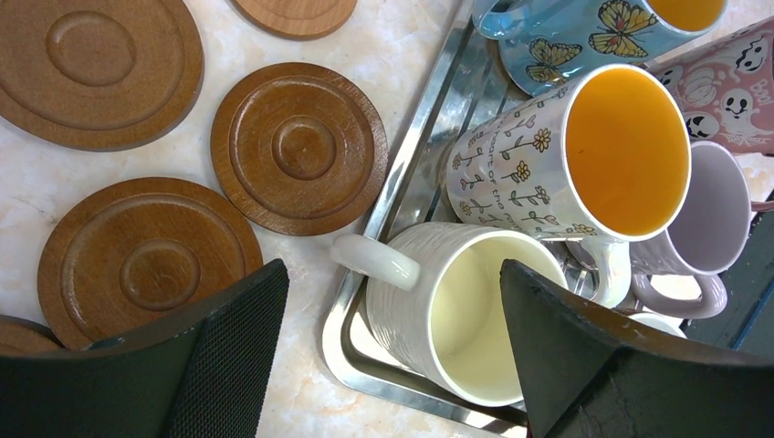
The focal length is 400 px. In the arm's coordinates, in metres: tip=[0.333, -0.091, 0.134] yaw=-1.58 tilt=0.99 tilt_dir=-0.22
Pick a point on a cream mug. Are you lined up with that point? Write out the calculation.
Cream mug: pixel (410, 298)
Where the gripper would land if lowered vertically: (364, 266)
Error right in the image: about 0.023 m
Error up in the image: about -0.017 m
Image right, in the arm's axes = (cos(yaw), sin(yaw)) = (cos(-1.58), sin(-1.58)) = (-0.009, -1.000)
Image up, in the arm's axes = (-sin(yaw), cos(yaw)) = (1.000, -0.009)
Move = error right * image right + error up * image up = 0.023 * (-0.009, -1.000) + (-0.017) * (1.000, -0.009) = (-0.017, -0.023) m
Target = tip + move = (0.333, -0.091) + (-0.017, -0.023) = (0.316, -0.114) m
Distance to move = sqrt((-0.017)^2 + (-0.023)^2) = 0.029 m
Lined up (within 0.02 m)? 0.029 >= 0.02, so no
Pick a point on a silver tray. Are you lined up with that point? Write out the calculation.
Silver tray: pixel (471, 91)
Where the gripper would land if lowered vertically: (364, 266)
Error right in the image: about 0.098 m
Error up in the image: about 0.130 m
Image right, in the arm's axes = (cos(yaw), sin(yaw)) = (cos(-1.58), sin(-1.58)) = (-0.009, -1.000)
Image up, in the arm's axes = (-sin(yaw), cos(yaw)) = (1.000, -0.009)
Move = error right * image right + error up * image up = 0.098 * (-0.009, -1.000) + 0.130 * (1.000, -0.009) = (0.129, -0.099) m
Target = tip + move = (0.333, -0.091) + (0.129, -0.099) = (0.462, -0.190) m
Distance to move = sqrt(0.129^2 + (-0.099)^2) = 0.163 m
Lined up (within 0.02 m)? 0.163 >= 0.02, so no
